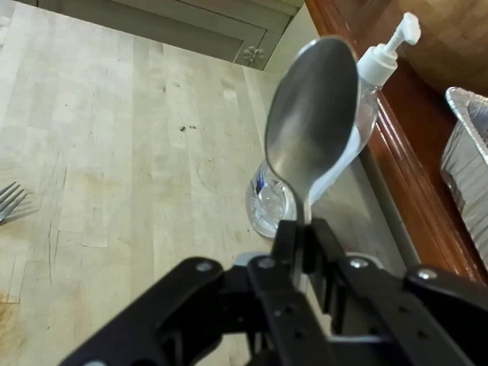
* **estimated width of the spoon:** 33 mm.
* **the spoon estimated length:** 58 mm.
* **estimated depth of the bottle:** 470 mm.
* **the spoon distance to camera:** 159 mm.
